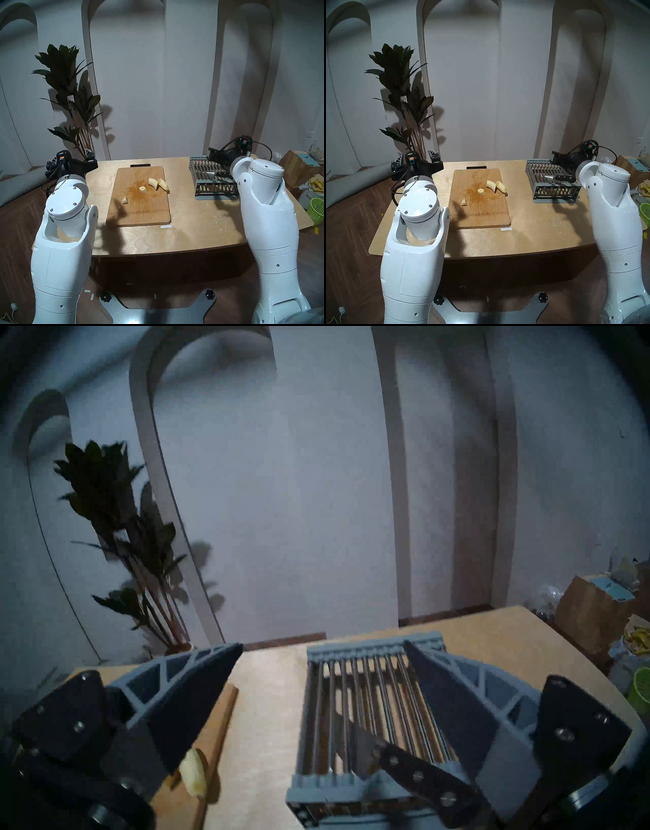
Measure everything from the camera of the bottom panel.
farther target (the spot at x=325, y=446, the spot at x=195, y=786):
the spot at x=325, y=446
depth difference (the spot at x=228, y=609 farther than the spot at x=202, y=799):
5.0 feet
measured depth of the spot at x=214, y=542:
5.2 feet
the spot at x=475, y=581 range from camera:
5.8 feet
